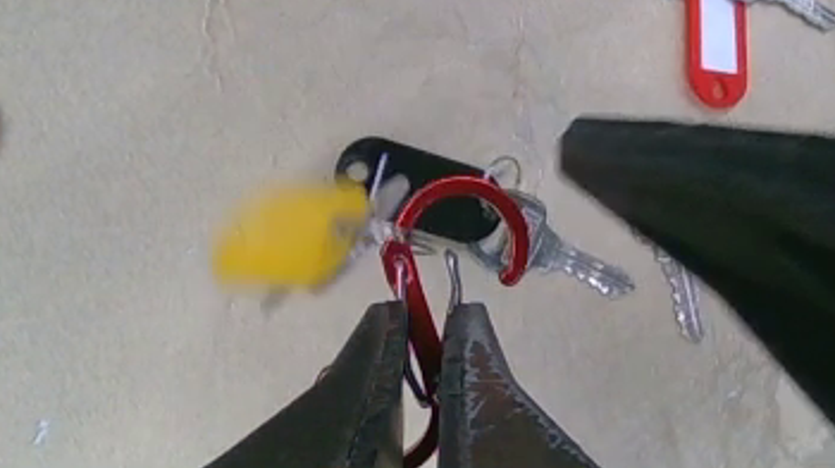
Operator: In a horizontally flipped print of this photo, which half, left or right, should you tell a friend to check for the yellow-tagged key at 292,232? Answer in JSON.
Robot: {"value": "right"}
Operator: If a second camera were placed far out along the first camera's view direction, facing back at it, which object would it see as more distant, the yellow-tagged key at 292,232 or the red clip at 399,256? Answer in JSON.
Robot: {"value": "the red clip"}
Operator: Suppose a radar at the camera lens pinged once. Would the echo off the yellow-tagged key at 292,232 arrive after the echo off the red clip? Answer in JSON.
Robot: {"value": "yes"}
